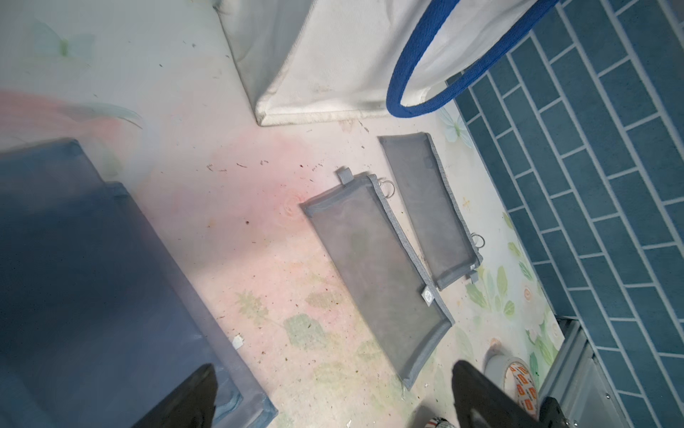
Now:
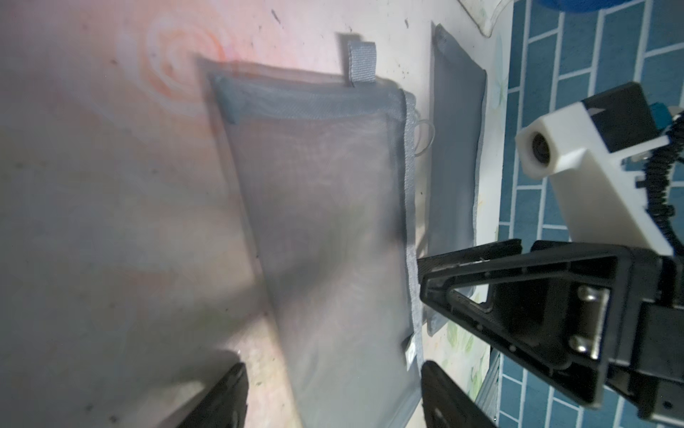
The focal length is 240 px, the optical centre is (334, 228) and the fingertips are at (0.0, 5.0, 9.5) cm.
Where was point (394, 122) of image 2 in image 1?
[370, 187]
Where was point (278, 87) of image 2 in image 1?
[320, 201]
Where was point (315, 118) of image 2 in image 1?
[336, 203]
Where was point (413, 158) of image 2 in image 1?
[385, 200]
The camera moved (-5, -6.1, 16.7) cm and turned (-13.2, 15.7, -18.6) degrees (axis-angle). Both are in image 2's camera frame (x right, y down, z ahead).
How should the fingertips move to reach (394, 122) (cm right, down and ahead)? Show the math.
In image 1: (370, 187)
Lens distortion: small
Without the rotation = (370, 187) rotated by (13.2, -15.7, 18.6) degrees = (326, 132)
Disparity in x = 326 - 394 = -68 px
Pixels from centre = 326 - 334 = -8 px
Depth = (focal length * move right - pixels from centre * move ahead) / disparity = (240 * (-5) - (-8) * 16.7) / (-68) = (-1200 - (-133.6)) / (-68) = -1066.4 / (-68) = 15.7 cm
Right of the camera ≈ 4.0 cm
Down from the camera ≈ -6.5 cm
Offset = (right, down, depth) - fingertips = (4.0, -6.5, 15.7) - (0.0, 5.0, 9.5) = (4.0, -11.5, 6.2) cm
Would closing now pinch that exact spot? no
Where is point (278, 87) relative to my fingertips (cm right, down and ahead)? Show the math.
In image 1: (320, 201)
Lens distortion: small, but non-square pixels can throw off triangulation
Depth by eye ≈ 9.4 cm
Right of the camera ≈ -2.2 cm
Down from the camera ≈ -5.2 cm
Offset = (right, down, depth) - fingertips = (-2.2, -5.2, 9.4) - (0.0, 5.0, 9.5) = (-2.2, -10.2, -0.1) cm
Would closing now pinch that exact spot? no
